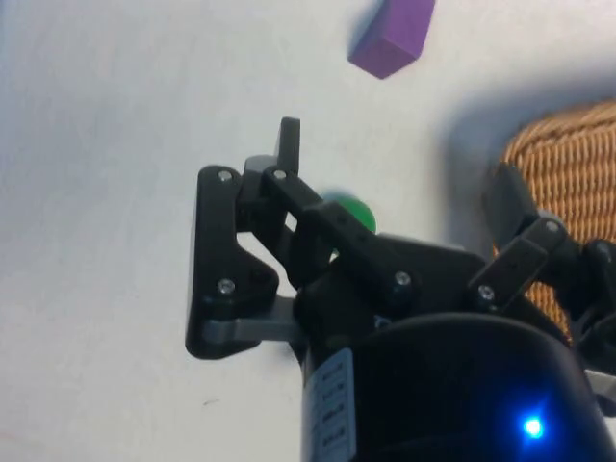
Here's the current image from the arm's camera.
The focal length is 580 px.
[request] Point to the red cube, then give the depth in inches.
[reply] I can't find the red cube in this picture.
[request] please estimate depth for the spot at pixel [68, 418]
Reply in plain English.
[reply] Measured from the camera, the spot at pixel [68, 418] is 22.0 inches away.
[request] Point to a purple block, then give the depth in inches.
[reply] [395, 33], 13.2 inches
